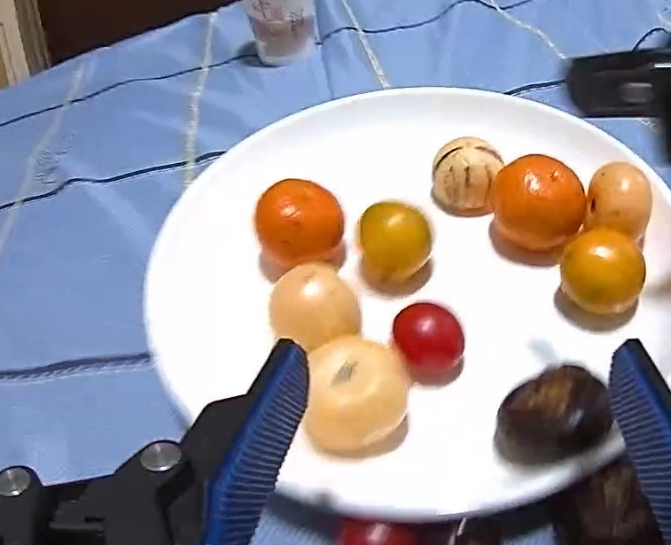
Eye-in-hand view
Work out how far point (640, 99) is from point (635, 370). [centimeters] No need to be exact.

Around 7 centimeters, point to point.

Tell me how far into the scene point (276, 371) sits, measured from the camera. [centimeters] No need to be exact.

11 centimeters.

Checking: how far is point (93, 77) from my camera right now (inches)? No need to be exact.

20 inches or so.

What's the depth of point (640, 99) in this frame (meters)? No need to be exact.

It's 0.12 meters away.

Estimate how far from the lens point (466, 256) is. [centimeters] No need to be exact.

Approximately 26 centimeters.

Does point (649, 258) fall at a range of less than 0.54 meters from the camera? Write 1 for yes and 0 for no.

1

